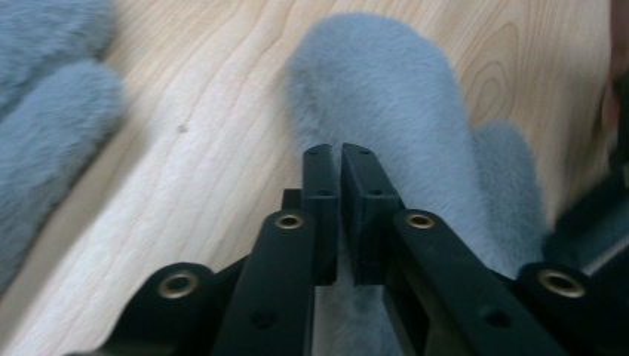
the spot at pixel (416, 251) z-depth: 6 cm
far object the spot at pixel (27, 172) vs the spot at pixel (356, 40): The spot at pixel (356, 40)
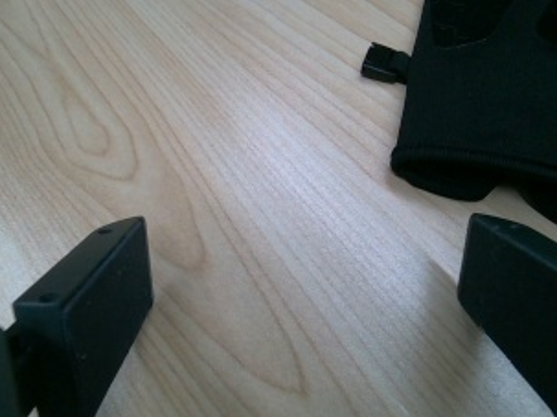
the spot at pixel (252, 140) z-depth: 13 cm
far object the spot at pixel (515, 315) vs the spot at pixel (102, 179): The spot at pixel (102, 179)
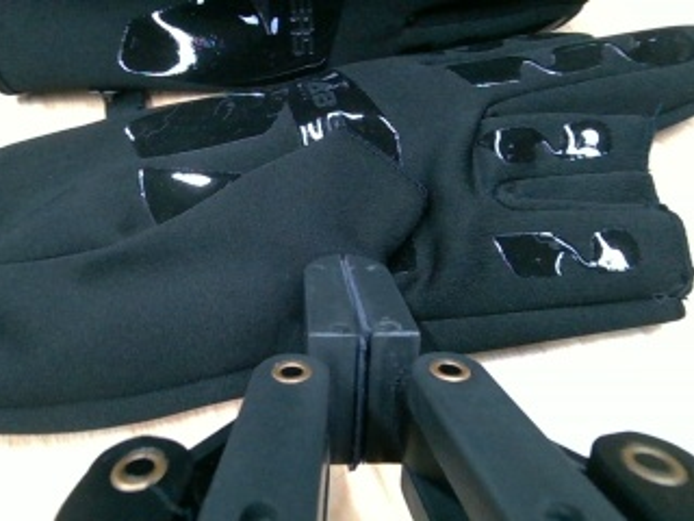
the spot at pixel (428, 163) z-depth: 15 cm
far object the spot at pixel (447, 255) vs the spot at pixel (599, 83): The spot at pixel (599, 83)
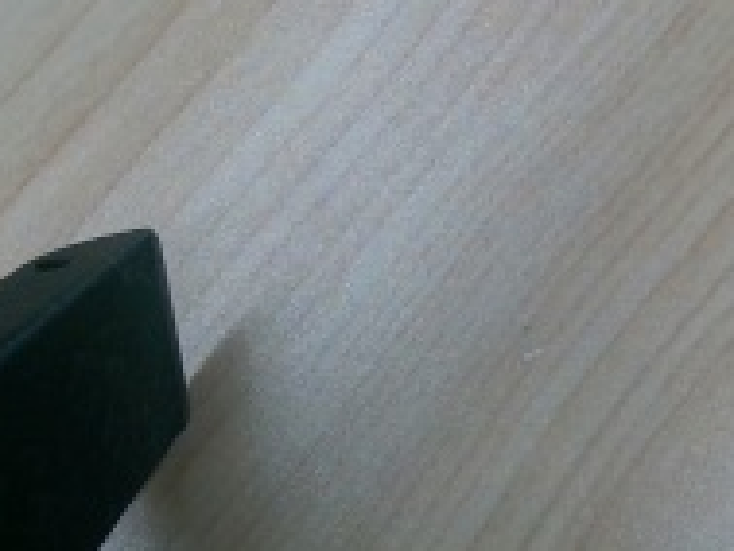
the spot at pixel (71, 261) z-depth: 8 cm
